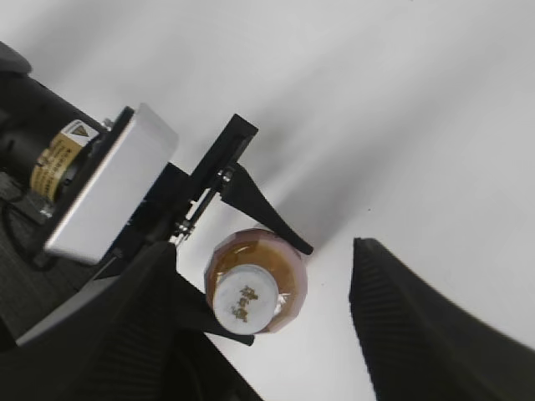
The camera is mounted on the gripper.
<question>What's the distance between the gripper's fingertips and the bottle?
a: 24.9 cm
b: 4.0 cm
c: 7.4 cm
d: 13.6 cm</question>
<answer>c</answer>
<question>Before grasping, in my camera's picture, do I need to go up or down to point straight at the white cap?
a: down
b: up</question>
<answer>a</answer>
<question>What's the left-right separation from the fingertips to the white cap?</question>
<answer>Left 0.8 cm</answer>
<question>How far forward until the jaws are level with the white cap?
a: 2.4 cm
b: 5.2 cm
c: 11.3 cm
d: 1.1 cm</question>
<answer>b</answer>
